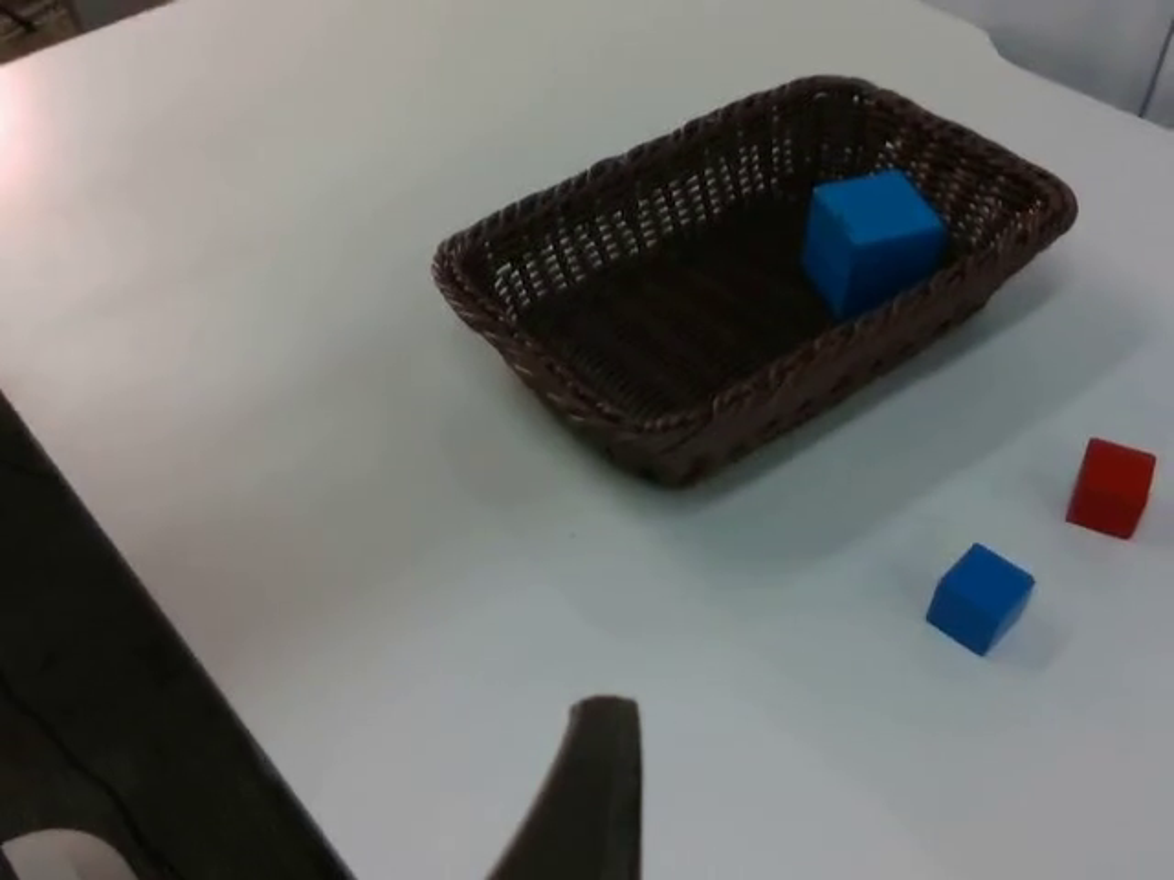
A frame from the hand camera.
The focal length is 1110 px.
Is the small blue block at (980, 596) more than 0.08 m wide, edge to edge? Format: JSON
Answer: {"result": false}
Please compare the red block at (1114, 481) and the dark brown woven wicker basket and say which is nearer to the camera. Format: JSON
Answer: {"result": "red block"}
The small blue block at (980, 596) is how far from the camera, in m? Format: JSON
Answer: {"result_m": 0.450}
